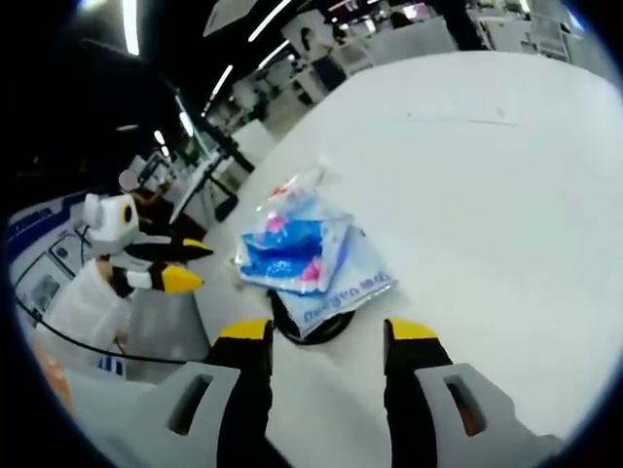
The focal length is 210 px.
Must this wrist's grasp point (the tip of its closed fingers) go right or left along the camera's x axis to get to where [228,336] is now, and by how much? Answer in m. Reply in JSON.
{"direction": "left", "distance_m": 0.053}

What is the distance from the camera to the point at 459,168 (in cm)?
22.2

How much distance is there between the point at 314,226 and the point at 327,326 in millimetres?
108

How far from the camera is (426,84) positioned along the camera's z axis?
1.310 feet

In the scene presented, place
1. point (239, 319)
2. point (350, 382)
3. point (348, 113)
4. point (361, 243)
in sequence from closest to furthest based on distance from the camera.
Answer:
point (350, 382) → point (361, 243) → point (239, 319) → point (348, 113)

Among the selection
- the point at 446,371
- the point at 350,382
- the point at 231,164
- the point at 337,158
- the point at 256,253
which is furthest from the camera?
the point at 231,164

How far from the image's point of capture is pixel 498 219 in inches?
6.23

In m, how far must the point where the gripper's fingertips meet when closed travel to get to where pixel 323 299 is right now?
0.06

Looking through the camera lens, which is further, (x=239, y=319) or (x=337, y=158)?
(x=337, y=158)

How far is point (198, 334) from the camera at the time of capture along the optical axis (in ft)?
1.05

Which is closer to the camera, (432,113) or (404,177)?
(404,177)

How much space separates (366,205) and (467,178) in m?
0.15

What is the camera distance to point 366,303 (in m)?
0.20

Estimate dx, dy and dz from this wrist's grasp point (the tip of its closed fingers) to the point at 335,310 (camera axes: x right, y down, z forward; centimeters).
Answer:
(-0.1, 1.5, 3.8)

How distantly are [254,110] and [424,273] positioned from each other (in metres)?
5.07

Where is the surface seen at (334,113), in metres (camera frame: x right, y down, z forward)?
(0.037, -0.367, 0.593)

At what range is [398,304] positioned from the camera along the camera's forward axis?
0.596 ft

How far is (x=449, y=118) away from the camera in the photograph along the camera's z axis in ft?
0.93

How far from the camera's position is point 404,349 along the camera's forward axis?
71 mm

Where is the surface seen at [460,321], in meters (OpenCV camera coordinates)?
(0.120, 0.082, 0.137)

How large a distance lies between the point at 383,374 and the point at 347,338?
0.06m

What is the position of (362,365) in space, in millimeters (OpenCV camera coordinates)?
(38, 132, 164)

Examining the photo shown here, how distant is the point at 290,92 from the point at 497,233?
4.71 m

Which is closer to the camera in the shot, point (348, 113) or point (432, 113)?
point (432, 113)

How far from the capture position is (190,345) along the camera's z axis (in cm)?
27.4

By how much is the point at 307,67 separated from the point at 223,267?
4.19m

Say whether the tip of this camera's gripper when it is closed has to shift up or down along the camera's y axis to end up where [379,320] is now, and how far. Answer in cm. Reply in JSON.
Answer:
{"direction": "down", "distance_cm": 3.6}
